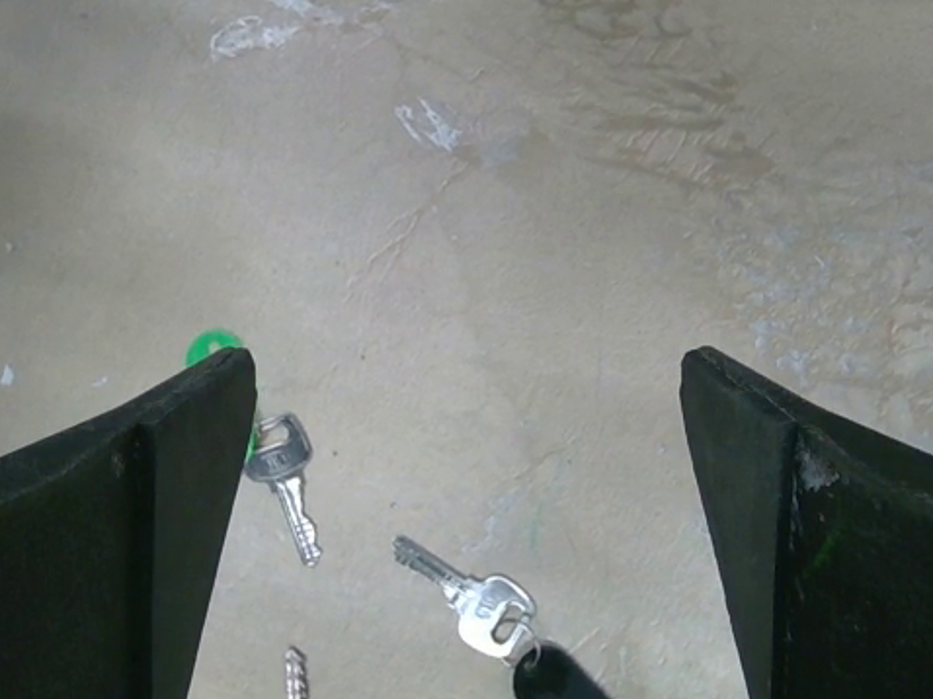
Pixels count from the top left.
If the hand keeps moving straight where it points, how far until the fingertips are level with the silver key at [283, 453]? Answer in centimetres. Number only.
4.0

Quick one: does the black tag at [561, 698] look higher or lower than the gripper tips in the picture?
lower

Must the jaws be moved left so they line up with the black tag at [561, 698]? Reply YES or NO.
NO

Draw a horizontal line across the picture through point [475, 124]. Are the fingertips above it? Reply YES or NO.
NO

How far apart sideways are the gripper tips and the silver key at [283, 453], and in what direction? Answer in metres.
0.065 left

